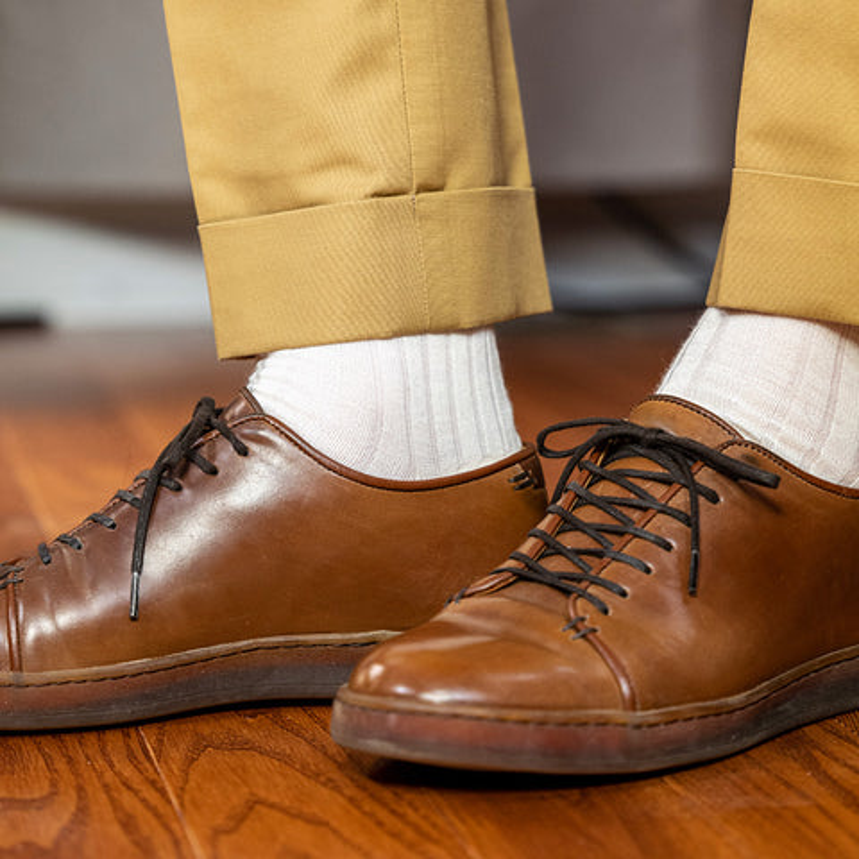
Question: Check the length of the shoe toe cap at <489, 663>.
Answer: around 0.089 meters

